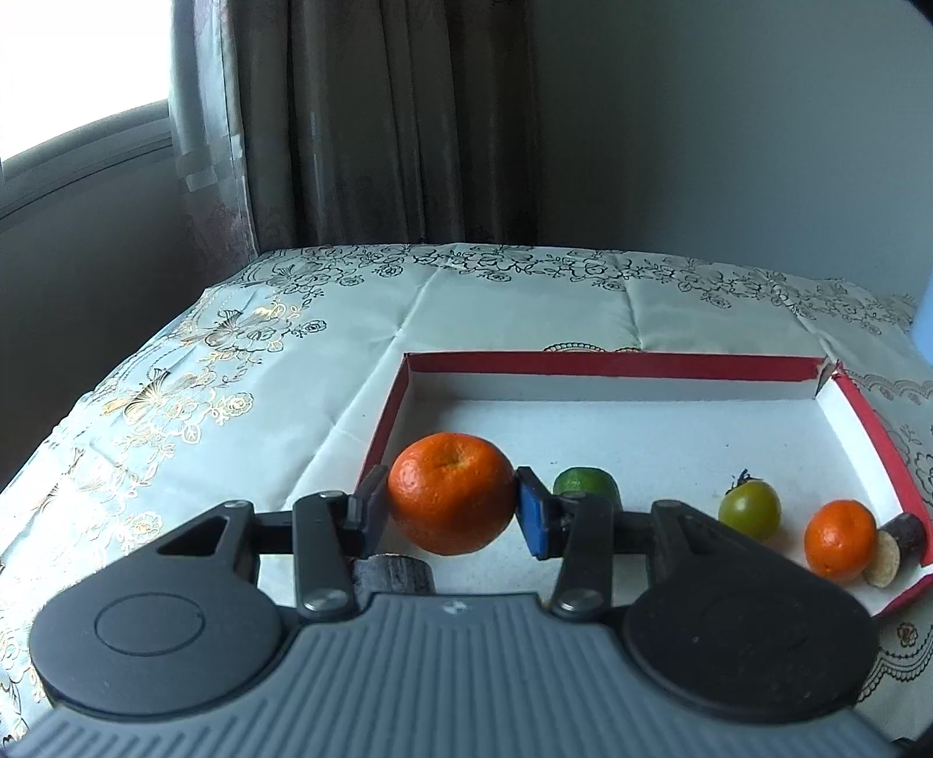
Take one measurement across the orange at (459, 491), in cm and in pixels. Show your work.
Physical span ≈ 3.8 cm
Edge pixels: (392, 504), (514, 481)
Span in the image = √((514 − 392)² + (504 − 481)²) = 124 px
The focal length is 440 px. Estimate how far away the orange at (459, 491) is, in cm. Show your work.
Depth = focal length × physical span / span in the image = 440 × 3.8 / 124 = 13.5 cm
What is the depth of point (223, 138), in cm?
51.2
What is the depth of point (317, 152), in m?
0.58
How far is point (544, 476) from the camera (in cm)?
22.8
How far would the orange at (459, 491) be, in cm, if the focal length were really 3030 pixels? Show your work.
Depth = focal length × physical span / span in the image = 3030 × 3.8 / 124 = 92.9 cm
